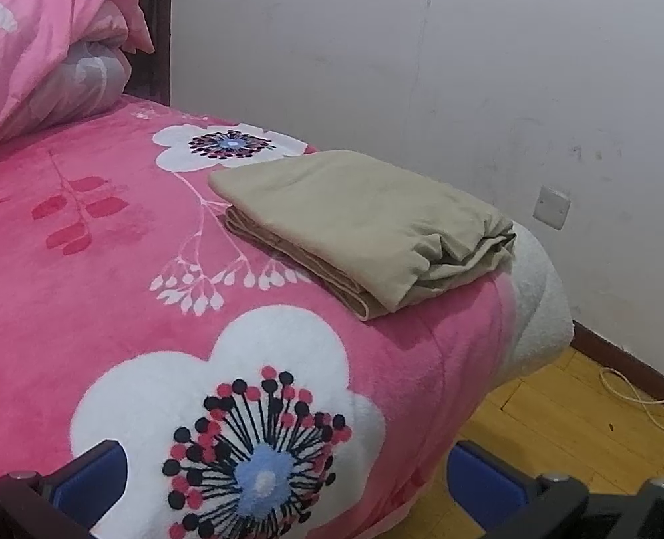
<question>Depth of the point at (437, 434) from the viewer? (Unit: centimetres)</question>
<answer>43.5 centimetres</answer>
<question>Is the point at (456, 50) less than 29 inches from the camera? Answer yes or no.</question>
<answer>no</answer>
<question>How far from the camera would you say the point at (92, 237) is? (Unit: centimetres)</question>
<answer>46.7 centimetres</answer>
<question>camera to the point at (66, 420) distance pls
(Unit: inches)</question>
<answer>10.6 inches</answer>
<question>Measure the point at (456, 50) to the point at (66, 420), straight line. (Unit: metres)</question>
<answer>1.228 metres</answer>
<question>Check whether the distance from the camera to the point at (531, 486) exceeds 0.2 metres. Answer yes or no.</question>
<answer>no</answer>
